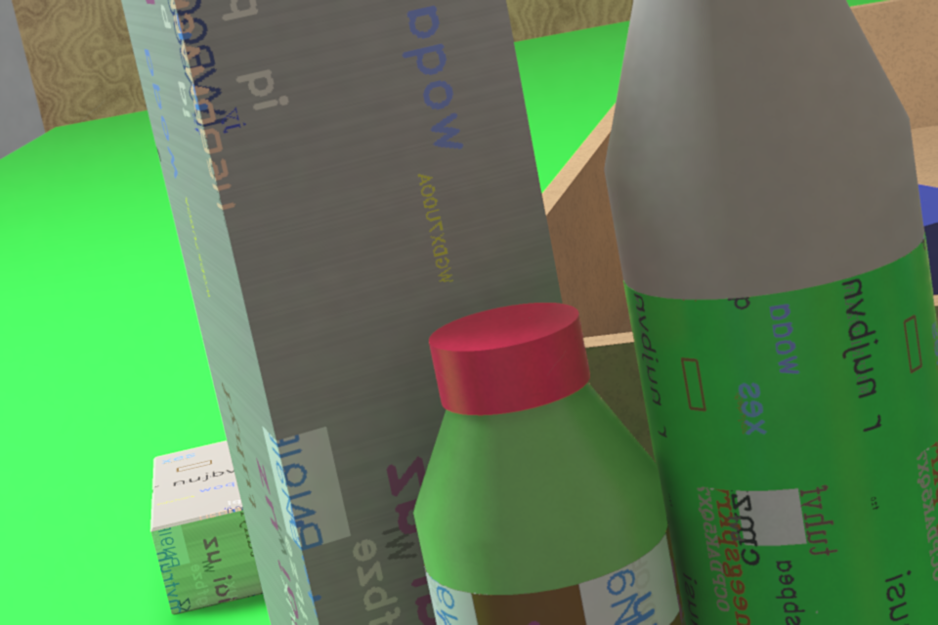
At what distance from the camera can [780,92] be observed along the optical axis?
33.1cm

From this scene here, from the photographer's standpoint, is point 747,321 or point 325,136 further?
point 325,136

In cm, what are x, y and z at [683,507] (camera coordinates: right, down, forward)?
(4.3, 3.9, 36.3)

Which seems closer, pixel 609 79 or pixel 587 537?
pixel 587 537

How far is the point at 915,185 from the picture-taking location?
0.35 m

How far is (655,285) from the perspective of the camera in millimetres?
349

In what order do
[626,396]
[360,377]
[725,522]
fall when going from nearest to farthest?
[725,522] → [360,377] → [626,396]

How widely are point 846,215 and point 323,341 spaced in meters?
0.11

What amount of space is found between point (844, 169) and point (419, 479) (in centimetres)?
11.5

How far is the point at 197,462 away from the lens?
1.944 ft

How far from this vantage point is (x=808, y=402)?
1.117 ft

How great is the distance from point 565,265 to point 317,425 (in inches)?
11.28

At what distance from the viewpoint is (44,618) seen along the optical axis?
0.56 meters

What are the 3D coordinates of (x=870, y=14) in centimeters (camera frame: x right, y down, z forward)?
(22.2, -16.5, 100.4)

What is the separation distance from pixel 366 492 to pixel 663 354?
7.4 centimetres

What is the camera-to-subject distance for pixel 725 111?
0.33 meters

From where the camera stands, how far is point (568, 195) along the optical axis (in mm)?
674
